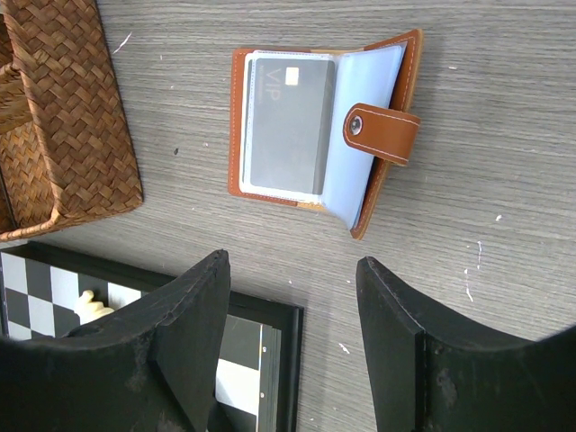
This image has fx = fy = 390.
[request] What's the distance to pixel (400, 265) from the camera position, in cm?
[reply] 25.3 cm
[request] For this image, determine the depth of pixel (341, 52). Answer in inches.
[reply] 9.6 in
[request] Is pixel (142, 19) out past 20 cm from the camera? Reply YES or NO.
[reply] YES
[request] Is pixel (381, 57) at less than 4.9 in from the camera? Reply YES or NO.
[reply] NO
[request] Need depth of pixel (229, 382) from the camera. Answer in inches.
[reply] 11.1 in
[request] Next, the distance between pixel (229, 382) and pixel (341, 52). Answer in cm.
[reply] 24.0 cm
